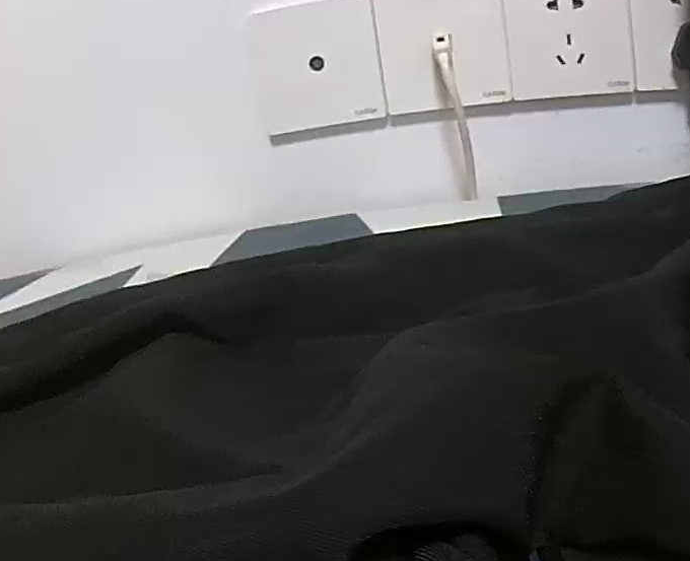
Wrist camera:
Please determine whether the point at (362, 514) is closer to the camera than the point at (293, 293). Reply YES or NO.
YES
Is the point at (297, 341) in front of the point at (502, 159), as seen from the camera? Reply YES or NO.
YES
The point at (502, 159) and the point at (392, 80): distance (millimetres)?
97 mm
